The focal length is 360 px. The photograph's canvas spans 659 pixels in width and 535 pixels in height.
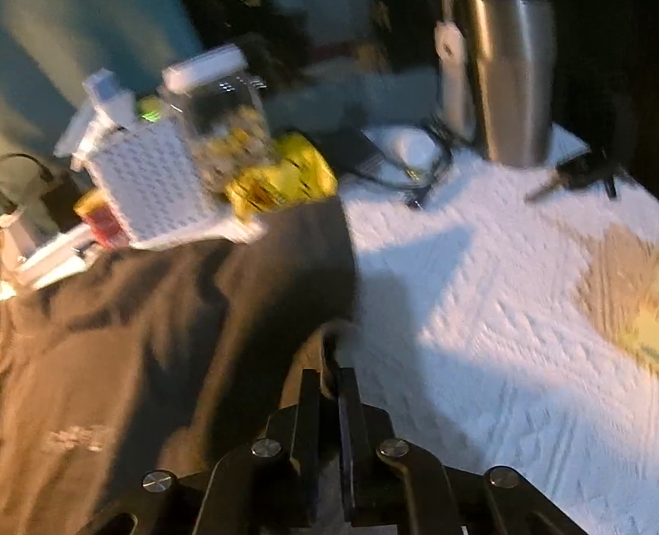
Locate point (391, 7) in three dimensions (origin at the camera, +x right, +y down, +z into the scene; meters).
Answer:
(0.090, -0.376, 0.411)

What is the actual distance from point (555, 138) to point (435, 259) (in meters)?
0.224

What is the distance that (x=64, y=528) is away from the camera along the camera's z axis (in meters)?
0.116

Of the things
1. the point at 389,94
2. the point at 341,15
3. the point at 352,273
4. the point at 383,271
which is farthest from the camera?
the point at 389,94

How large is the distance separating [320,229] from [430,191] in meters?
0.108

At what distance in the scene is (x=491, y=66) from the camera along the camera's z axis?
22.5 cm

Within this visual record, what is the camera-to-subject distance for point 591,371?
131 millimetres

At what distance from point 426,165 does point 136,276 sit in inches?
9.80

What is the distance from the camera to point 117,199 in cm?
28.0

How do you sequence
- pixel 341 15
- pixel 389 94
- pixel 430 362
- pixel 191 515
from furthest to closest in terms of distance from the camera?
1. pixel 389 94
2. pixel 341 15
3. pixel 430 362
4. pixel 191 515

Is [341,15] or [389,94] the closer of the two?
[341,15]

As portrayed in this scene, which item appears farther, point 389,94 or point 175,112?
point 389,94

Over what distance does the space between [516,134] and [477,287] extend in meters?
0.156

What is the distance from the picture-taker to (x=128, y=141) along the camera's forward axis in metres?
0.250

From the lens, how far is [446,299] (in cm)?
18.9

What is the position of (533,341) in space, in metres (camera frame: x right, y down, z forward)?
(0.102, 0.036, 0.154)

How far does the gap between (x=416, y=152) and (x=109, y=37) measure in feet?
1.008

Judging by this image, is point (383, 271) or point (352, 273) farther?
point (383, 271)

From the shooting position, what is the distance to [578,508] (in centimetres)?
9.0

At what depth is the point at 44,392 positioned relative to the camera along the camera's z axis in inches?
7.79

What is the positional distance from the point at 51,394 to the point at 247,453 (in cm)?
23.0

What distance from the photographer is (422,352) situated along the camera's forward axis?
168 millimetres

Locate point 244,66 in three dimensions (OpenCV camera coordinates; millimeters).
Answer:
(-67, -161, 247)
